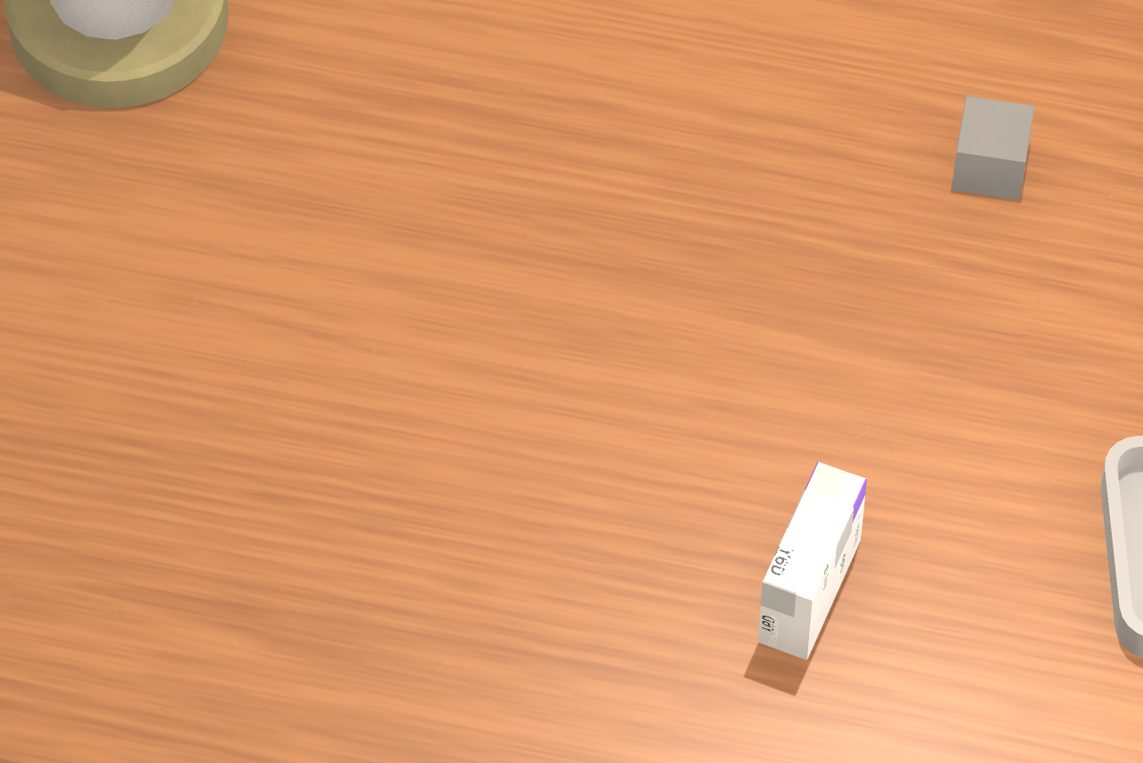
point (x=203, y=67) depth value:
267 cm.
Distance (the box seen at (x=812, y=560), the cube seen at (x=992, y=147)):
31 cm.
the box seen at (x=812, y=560) depth value:
242 cm.
point (x=203, y=67)–point (x=111, y=77) distance:
6 cm.
point (x=38, y=55) / point (x=1117, y=547) distance:
70 cm.
point (x=1117, y=547) z-depth:
247 cm.
